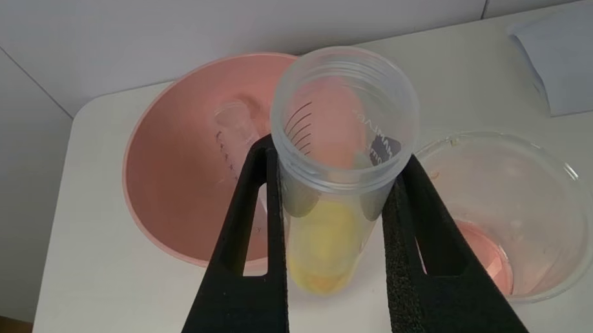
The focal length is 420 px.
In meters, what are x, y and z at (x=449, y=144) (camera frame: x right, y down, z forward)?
(0.072, -0.010, 0.197)

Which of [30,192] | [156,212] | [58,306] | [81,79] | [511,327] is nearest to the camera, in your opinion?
[511,327]

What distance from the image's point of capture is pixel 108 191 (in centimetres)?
34.0

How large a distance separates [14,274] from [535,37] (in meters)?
0.768

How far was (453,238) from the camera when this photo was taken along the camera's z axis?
8.5 centimetres

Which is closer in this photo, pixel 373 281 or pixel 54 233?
pixel 373 281

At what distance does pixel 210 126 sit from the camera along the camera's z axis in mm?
301

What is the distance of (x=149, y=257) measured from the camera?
1.013 feet

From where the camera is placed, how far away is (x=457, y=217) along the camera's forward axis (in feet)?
0.898

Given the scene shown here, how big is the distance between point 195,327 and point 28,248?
2.119 feet

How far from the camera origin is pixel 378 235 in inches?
11.39

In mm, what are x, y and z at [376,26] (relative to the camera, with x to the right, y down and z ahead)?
(71, -124, 367)

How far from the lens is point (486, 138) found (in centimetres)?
19.6

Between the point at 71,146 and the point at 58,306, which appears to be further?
the point at 71,146

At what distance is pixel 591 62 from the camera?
326 millimetres

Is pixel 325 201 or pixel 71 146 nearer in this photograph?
pixel 325 201

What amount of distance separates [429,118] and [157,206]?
214 millimetres

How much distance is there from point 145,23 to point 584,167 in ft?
1.124

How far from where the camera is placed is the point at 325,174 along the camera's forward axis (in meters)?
0.097

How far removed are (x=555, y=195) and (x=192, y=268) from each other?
9.09 inches

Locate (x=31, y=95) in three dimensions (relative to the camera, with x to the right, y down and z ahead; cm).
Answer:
(-23.6, -6.3, 36.5)

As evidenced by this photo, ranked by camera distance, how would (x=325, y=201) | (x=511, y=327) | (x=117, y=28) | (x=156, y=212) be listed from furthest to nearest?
(x=117, y=28) > (x=156, y=212) > (x=325, y=201) > (x=511, y=327)

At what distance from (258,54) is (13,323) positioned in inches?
45.90
